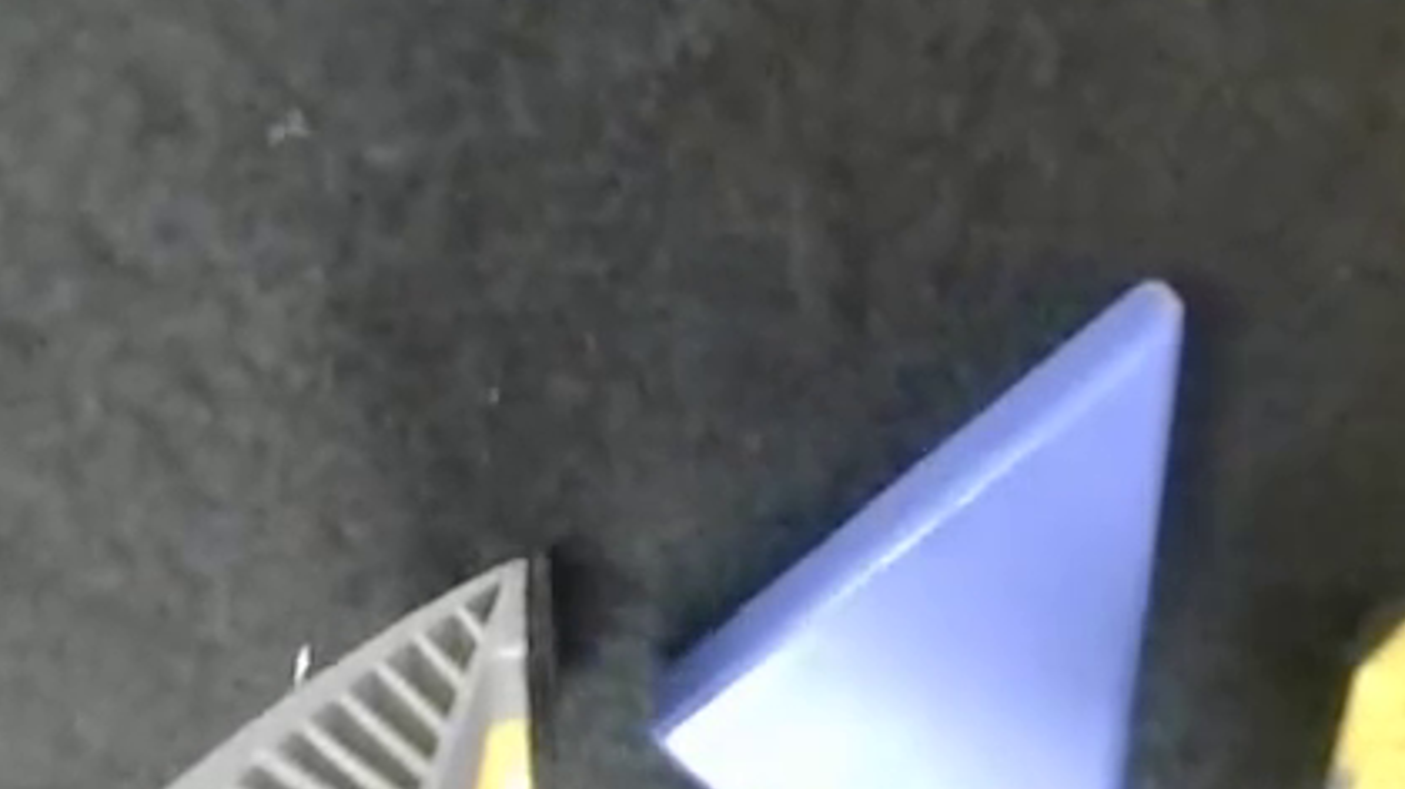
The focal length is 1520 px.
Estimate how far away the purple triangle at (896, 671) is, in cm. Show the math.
Physical size ~ 3.4 cm
Opposite edges: (694, 645), (1132, 703)
Apparent size = sqrt((1132 - 694)**2 + (703 - 645)**2) = 442 px
Distance = focal length * physical size / apparent size = 1520 * 3.4 / 442 = 11.7 cm
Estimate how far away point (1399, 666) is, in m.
0.110
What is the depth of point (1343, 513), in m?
0.114
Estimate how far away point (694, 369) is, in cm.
11.3
